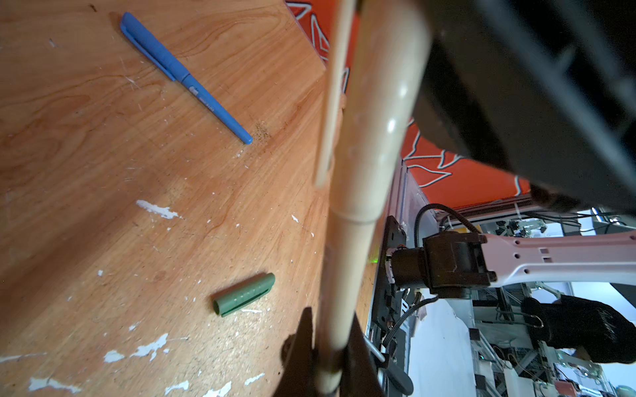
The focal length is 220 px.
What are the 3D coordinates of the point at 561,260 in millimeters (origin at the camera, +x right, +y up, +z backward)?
(292, -81, -273)

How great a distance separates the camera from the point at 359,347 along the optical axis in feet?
0.234

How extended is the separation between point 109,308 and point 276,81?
0.938 feet

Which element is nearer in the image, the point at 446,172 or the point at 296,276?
the point at 296,276

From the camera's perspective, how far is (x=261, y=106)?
0.931ft

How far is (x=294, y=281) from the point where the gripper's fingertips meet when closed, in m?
0.168

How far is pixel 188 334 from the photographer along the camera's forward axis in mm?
170

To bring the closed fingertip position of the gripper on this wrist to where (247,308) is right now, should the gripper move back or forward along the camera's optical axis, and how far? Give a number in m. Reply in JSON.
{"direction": "forward", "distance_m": 0.113}

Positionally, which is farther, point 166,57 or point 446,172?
point 446,172

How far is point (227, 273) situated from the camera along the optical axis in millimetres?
202

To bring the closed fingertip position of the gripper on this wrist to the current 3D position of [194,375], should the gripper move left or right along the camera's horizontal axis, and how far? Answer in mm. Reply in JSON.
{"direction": "left", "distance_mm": 95}

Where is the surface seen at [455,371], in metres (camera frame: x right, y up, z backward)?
(0.302, -0.387, -0.508)

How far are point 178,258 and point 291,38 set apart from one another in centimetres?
35.0

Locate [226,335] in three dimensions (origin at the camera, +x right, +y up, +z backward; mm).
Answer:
(-82, -115, -188)

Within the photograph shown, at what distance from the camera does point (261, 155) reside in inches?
10.42

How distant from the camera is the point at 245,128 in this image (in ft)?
0.846

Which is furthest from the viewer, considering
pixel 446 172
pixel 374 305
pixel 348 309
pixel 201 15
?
pixel 446 172

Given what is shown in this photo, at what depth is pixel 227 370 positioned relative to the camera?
182 millimetres

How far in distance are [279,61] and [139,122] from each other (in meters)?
0.216

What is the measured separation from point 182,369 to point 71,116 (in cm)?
18.3

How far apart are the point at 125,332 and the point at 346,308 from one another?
169mm

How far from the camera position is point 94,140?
159 millimetres

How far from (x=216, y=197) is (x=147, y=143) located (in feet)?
0.220

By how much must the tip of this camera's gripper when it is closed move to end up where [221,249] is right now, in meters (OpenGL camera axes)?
(-0.092, 0.001, -0.110)

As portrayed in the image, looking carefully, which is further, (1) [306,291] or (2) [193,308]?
(1) [306,291]

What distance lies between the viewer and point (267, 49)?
320 mm

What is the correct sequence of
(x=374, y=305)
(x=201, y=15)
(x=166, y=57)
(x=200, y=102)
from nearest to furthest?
(x=166, y=57)
(x=200, y=102)
(x=201, y=15)
(x=374, y=305)
